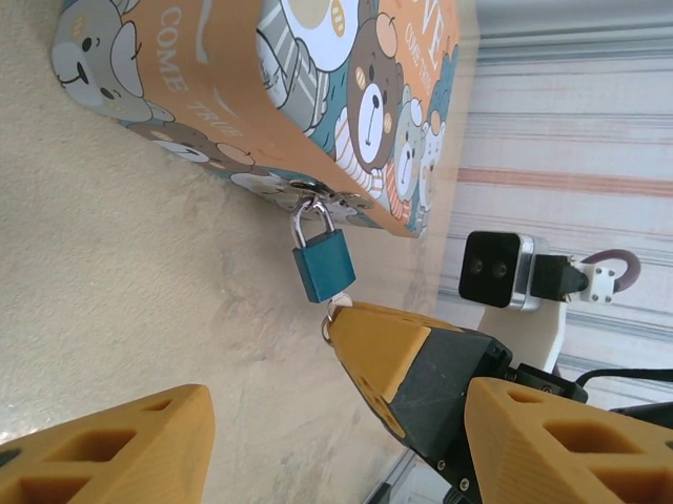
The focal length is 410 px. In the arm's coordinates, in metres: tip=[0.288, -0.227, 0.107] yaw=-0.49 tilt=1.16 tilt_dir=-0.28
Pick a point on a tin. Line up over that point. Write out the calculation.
Tin: pixel (263, 95)
Going straight down, the gripper lands at: (74, 323)
Error right in the image ≈ 0.006 m
Error up in the image ≈ 0.067 m
Image right, in the arm's axes = (cos(yaw), sin(yaw)) = (cos(-0.49), sin(-0.49)) = (0.882, -0.471)
Image up, in the arm's axes = (-sin(yaw), cos(yaw)) = (0.471, 0.882)
Move = error right * image right + error up * image up = 0.006 * (0.882, -0.471) + 0.067 * (0.471, 0.882) = (0.037, 0.056) m
Target = tip + move = (0.288, -0.227) + (0.037, 0.056) = (0.325, -0.171) m
Length of the move = sqrt(0.037^2 + 0.056^2) = 0.067 m
Lined up before the move (within 0.02 m)? 0.067 >= 0.02, so no
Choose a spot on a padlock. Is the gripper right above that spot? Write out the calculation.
Padlock: pixel (323, 261)
Going straight down, the gripper lands at: (74, 323)
Error right in the image ≈ 0.071 m
Error up in the image ≈ 0.009 m
Image right, in the arm's axes = (cos(yaw), sin(yaw)) = (cos(-0.49), sin(-0.49)) = (0.882, -0.471)
Image up, in the arm's axes = (-sin(yaw), cos(yaw)) = (0.471, 0.882)
Move = error right * image right + error up * image up = 0.071 * (0.882, -0.471) + 0.009 * (0.471, 0.882) = (0.067, -0.026) m
Target = tip + move = (0.288, -0.227) + (0.067, -0.026) = (0.355, -0.253) m
Length of the move = sqrt(0.067^2 + (-0.026)^2) = 0.072 m
Lined up (within 0.02 m)? 0.072 >= 0.02, so no
